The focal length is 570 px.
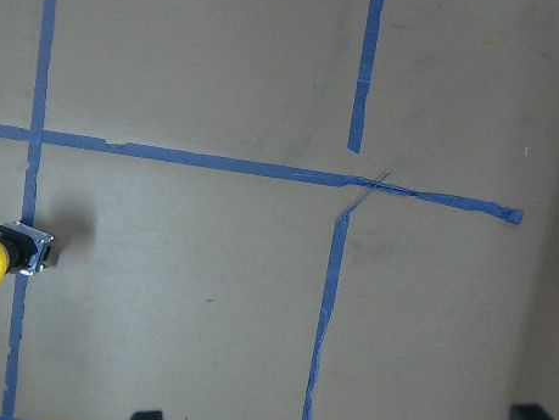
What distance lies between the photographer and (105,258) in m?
0.45

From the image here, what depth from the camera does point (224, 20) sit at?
0.43 meters

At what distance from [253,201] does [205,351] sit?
0.13 meters

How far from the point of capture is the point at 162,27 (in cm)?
42.8

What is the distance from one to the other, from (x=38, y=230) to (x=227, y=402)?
7.91 inches

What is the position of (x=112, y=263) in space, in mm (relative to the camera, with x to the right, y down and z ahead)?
(-131, 42, 446)

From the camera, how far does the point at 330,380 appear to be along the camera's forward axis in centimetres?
44.6

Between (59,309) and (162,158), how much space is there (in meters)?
0.15

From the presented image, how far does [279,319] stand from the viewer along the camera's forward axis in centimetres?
44.4

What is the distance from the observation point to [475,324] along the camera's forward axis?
43.7 cm

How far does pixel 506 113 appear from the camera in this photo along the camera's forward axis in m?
0.42

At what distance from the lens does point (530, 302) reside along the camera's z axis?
1.425 ft

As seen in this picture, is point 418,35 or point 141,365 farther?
point 141,365

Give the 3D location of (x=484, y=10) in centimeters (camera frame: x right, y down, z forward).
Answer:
(15.1, -14.8, 41.7)

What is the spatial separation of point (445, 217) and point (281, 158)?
133mm

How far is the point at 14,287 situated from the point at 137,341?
106mm

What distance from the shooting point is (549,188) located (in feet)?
1.40

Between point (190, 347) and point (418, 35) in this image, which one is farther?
point (190, 347)

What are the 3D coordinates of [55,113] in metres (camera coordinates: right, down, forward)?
(-0.172, -0.074, 0.437)
